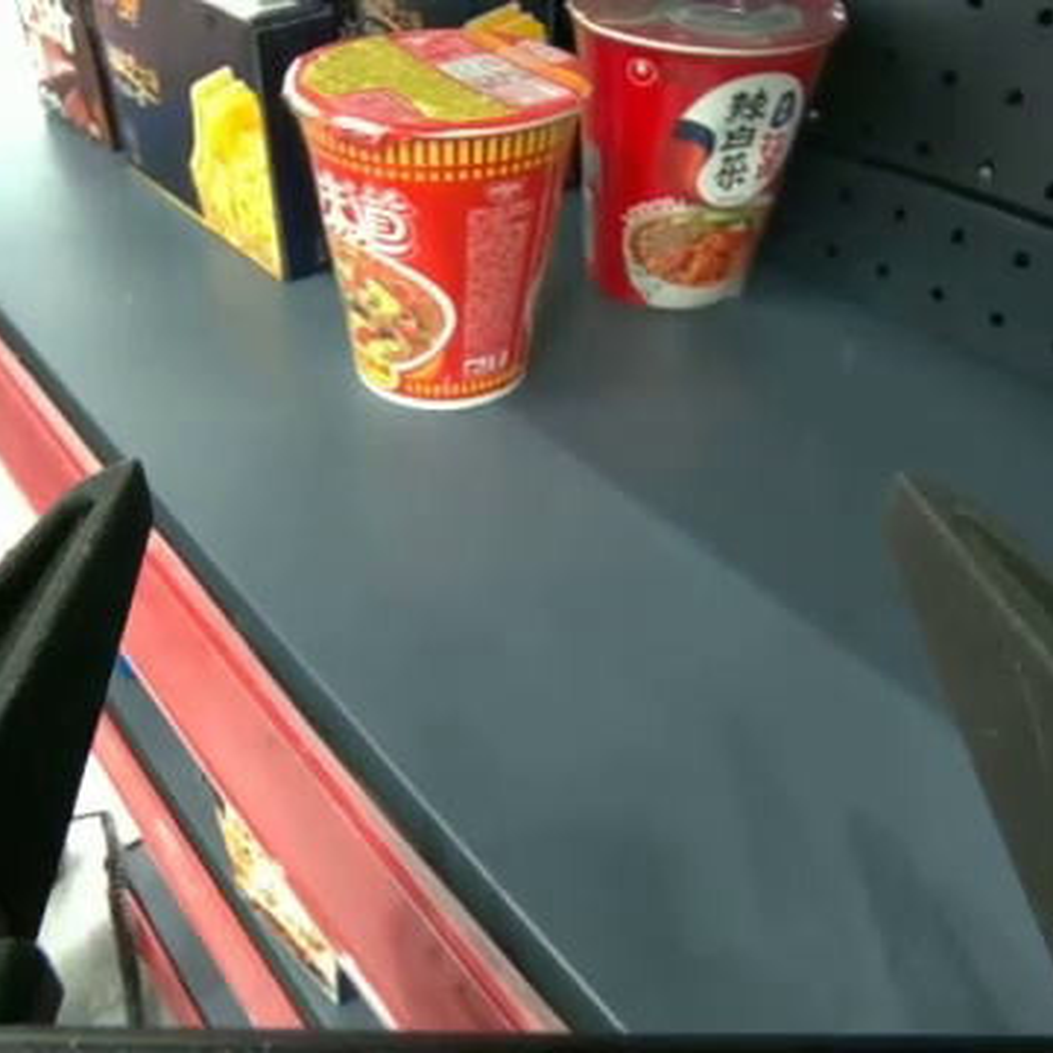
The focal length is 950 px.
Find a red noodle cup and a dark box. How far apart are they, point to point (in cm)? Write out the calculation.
Red noodle cup: pixel (437, 106), depth ≈ 31.0 cm
Dark box: pixel (197, 57), depth ≈ 41.2 cm
Difference in the image plane ≈ 12.6 cm
Depth difference = 41.2 - 31.0 = 10.2 cm
Distance = √(difference in the image plane² + depth difference²) = √(12.6² + 10.2²) = 16.2 cm
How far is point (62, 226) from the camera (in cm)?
48.1
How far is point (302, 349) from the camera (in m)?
0.403
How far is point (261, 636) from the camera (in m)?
0.297
